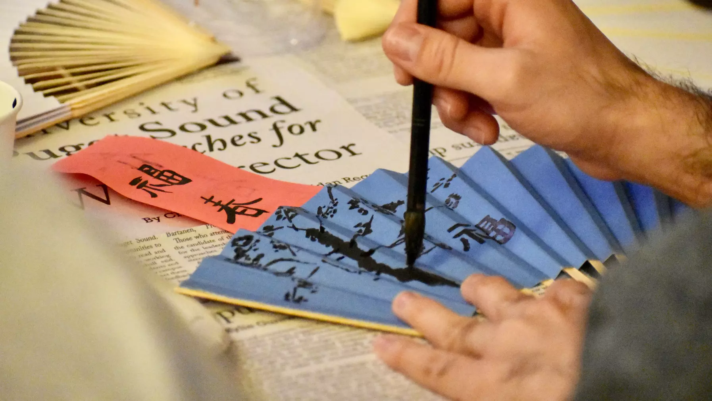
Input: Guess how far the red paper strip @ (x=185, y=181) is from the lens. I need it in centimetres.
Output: 61.1
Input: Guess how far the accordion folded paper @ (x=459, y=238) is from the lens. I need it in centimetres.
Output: 55.1
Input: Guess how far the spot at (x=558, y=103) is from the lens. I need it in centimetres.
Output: 54.5
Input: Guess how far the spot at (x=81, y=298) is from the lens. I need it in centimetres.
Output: 40.4
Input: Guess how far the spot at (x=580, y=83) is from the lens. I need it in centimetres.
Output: 54.5
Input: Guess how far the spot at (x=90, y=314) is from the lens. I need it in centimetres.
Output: 40.2
